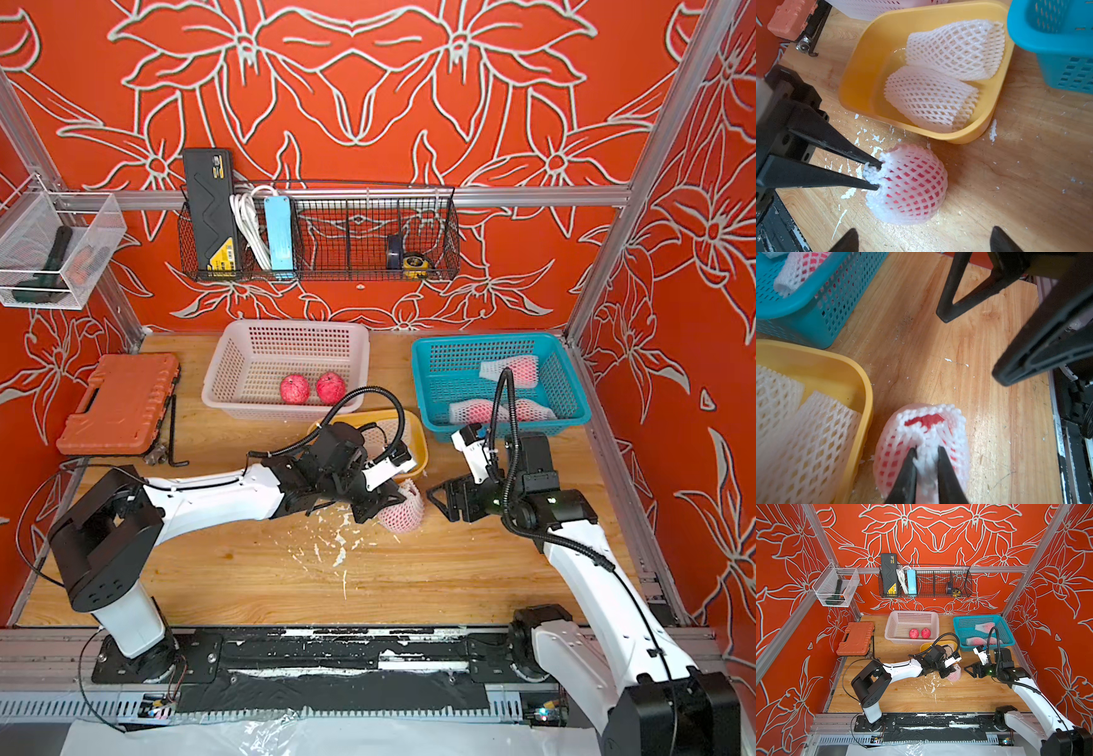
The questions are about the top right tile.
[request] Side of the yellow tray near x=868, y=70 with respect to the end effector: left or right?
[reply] left
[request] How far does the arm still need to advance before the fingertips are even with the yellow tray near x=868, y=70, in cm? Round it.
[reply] 27 cm
